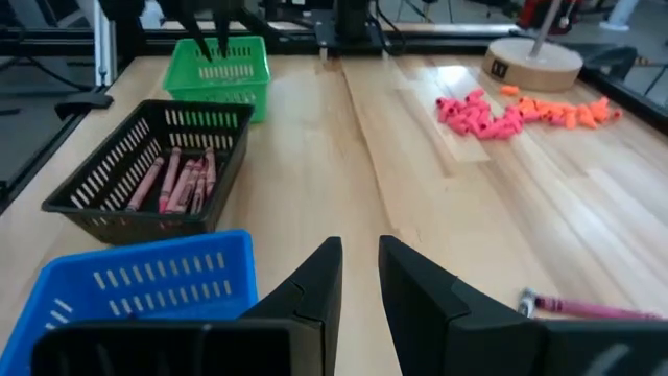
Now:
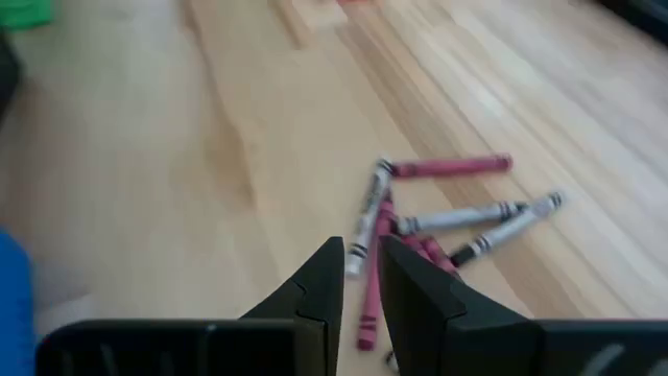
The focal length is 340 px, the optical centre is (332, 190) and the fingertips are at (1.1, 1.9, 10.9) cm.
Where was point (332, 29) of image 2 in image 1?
[476, 164]
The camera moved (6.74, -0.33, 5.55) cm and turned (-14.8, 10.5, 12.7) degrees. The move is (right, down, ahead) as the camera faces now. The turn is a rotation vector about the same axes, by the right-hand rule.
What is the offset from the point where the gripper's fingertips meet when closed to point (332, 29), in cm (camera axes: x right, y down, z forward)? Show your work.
In image 1: (476, 164)
Lens distortion: small
Corrected for the turn = (476, 164) rotated by (14.8, -10.5, -12.7) degrees = (395, 51)
Parallax in x = 395 − 332 = 63 px
Pixels from centre = 395 − 332 = 63 px
Depth = (focal length × move right − pixels from centre × move ahead) / parallax = (340 × 6.74 − 63 × 5.55) / 63 = (2291.6 − 349.65) / 63 = 1941.95 / 63 = 30.8 cm
Right of the camera = (x − centre x) × depth / focal length = (332 − 332) × 30.8 / 340 = 0.0 cm
Down from the camera = (y − centre y) × depth / focal length = (29 − 190) × 30.8 / 340 = -14.6 cm
From the fingertips = (right, down, depth) − fingertips = (0.0, -14.6, 30.8) − (1.1, 1.9, 10.9) = (-1.1, -16.5, 19.9) cm
Between the fingers? no
